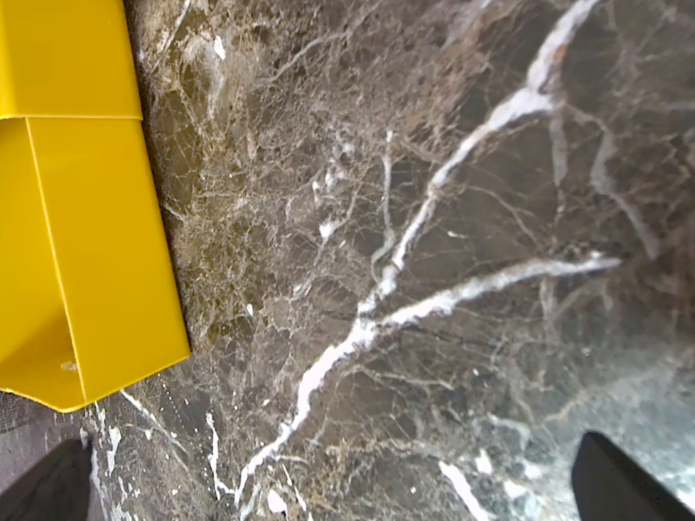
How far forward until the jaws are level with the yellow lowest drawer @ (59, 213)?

14.1 centimeters

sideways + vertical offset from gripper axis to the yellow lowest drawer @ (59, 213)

left 13.0 centimeters, then down 2.4 centimeters

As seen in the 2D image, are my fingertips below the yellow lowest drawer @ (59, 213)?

yes

